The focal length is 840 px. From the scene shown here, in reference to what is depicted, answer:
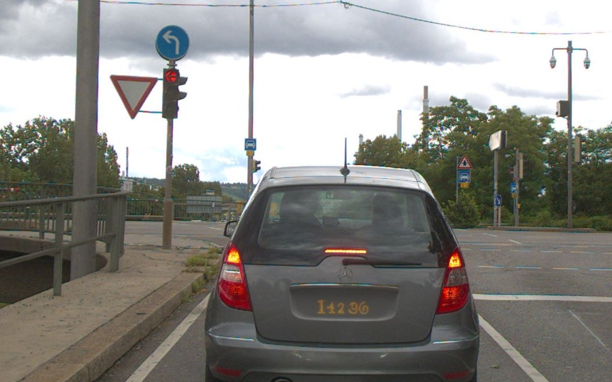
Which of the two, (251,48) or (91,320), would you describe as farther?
(251,48)

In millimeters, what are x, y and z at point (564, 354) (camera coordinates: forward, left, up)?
(7421, -2292, -1388)

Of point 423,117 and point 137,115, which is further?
point 423,117

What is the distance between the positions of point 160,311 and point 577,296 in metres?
5.83

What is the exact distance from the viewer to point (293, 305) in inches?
199

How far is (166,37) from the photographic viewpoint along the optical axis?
15.4m

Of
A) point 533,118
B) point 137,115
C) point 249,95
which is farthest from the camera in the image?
point 533,118

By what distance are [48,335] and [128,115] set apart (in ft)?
26.7

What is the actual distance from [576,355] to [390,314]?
10.3 feet

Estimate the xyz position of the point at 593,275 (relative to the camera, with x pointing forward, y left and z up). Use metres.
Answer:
(14.06, -4.87, -1.37)

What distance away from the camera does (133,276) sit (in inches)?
443

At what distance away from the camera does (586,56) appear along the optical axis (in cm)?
2899

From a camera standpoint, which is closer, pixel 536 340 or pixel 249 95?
pixel 536 340

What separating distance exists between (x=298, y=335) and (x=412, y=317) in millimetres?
692

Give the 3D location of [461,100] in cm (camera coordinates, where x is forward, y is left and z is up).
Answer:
(7433, -1378, 765)

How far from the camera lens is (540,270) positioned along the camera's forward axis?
14674 millimetres

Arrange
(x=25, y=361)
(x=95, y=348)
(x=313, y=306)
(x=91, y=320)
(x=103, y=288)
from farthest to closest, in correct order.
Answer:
(x=103, y=288) > (x=91, y=320) > (x=95, y=348) > (x=25, y=361) > (x=313, y=306)

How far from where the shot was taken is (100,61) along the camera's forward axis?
11.8 meters

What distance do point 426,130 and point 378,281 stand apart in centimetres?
6966

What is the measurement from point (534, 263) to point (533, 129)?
137 ft

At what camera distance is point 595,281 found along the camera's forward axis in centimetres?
1300

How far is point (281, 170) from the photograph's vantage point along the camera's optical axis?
552cm

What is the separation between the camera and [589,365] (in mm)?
6977
